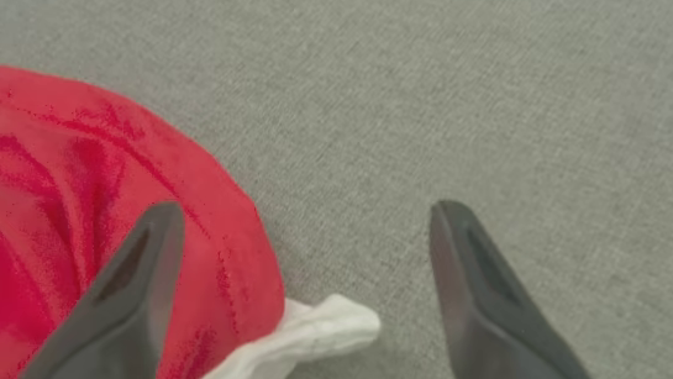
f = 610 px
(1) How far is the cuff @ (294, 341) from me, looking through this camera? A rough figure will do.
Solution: 14 centimeters
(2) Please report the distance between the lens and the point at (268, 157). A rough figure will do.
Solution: 21 centimeters
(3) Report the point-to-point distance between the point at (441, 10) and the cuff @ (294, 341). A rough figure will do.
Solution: 16 centimeters
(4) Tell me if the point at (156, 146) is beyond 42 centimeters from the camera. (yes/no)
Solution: no
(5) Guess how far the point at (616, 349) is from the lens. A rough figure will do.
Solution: 16 centimeters
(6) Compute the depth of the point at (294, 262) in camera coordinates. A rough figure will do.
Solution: 18 centimeters
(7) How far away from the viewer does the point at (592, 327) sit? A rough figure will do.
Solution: 16 centimeters
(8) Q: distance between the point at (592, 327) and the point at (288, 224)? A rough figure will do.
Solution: 9 centimeters
